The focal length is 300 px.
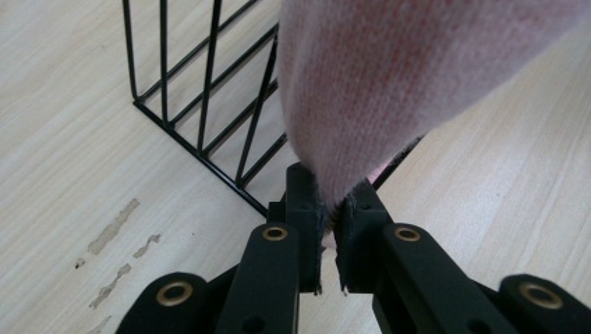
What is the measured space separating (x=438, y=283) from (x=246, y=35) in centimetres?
22.3

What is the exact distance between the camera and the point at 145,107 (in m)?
0.21

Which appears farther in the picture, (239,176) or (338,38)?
(239,176)

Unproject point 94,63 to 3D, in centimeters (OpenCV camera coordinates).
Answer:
(-15.0, -7.8, 22.4)

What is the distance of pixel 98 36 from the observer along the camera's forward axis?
232mm

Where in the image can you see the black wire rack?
[202,105]

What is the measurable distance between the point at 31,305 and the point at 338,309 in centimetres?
17.4

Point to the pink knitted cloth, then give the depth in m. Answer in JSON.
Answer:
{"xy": [389, 77], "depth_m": 0.064}

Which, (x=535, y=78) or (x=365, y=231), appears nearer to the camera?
(x=365, y=231)

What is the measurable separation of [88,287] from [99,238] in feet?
0.09

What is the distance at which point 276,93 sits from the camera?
0.704 feet

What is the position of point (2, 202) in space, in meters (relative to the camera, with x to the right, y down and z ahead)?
(-0.185, 0.022, 0.190)

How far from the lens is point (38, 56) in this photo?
22.6 centimetres

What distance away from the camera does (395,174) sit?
7.76 inches

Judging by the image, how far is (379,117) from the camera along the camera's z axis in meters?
0.07

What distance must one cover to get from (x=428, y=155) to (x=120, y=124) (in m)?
0.21

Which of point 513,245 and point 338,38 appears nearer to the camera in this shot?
point 338,38

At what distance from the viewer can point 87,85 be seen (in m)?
0.22

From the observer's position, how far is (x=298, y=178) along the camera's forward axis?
0.10 m
